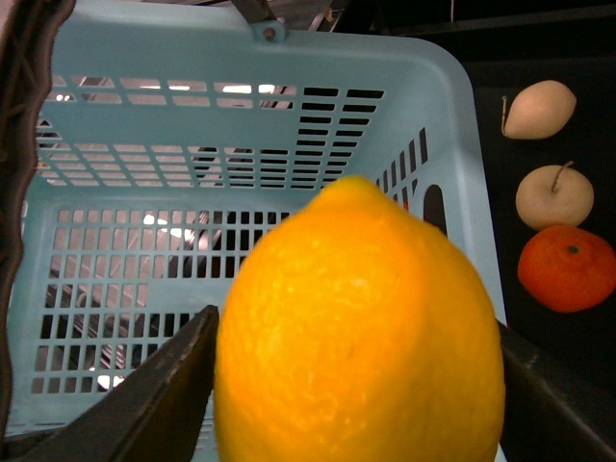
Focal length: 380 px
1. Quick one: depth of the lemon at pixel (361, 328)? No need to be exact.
65 millimeters
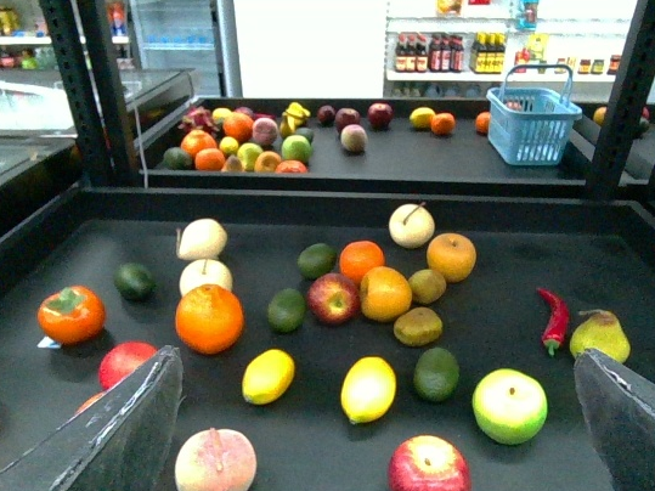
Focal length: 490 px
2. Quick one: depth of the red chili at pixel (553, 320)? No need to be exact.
744 millimeters
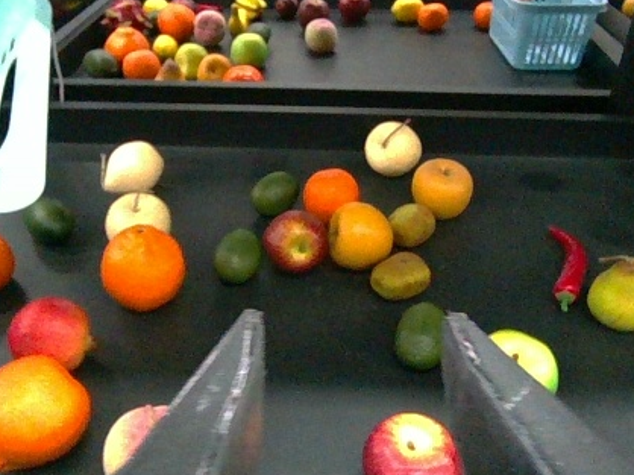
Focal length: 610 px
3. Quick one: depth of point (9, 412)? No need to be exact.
505 millimeters
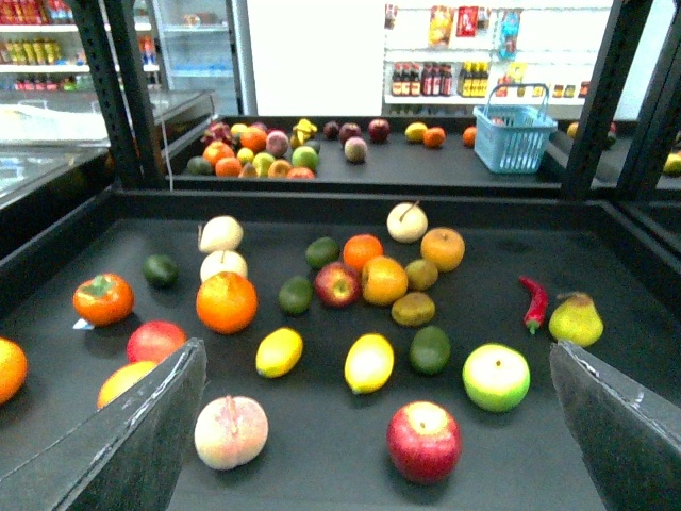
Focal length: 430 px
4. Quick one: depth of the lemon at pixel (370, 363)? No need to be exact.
571 millimeters
